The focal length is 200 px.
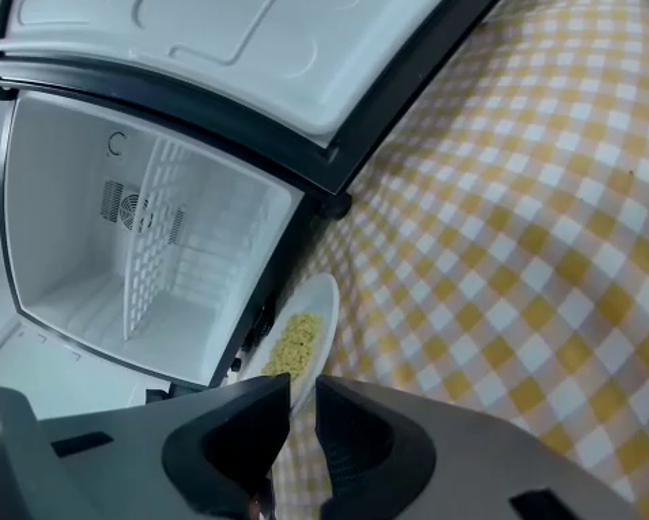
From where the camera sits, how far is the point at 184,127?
4.86 inches

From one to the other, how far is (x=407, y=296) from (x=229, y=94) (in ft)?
0.566

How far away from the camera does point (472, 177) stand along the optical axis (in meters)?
0.098

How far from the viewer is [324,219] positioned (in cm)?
25.0

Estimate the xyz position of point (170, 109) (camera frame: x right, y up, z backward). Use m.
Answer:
(-0.107, 0.112, -0.108)

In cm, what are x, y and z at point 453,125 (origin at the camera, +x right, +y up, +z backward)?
(8.9, 9.2, -11.8)

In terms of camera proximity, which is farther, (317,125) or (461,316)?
(317,125)

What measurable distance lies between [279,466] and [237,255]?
38.5 cm

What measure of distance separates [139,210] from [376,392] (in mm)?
306

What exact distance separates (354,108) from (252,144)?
7.7cm

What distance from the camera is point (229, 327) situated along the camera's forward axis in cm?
27.7

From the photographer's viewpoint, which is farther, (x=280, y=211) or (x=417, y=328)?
(x=280, y=211)

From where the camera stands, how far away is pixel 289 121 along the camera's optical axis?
0.426 feet

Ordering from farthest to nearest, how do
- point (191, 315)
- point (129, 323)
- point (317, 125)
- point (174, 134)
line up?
1. point (191, 315)
2. point (129, 323)
3. point (174, 134)
4. point (317, 125)

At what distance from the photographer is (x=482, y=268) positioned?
0.081 m

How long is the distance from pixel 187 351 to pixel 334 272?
0.346 m

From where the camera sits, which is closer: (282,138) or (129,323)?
(282,138)

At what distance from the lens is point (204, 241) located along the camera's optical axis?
0.396 meters

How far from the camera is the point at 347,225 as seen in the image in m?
0.199

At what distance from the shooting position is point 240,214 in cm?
39.4

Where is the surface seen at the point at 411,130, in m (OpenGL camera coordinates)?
(0.075, 0.111, -0.157)

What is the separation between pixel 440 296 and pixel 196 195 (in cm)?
42.8

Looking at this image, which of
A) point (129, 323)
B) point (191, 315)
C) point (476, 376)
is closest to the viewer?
point (476, 376)
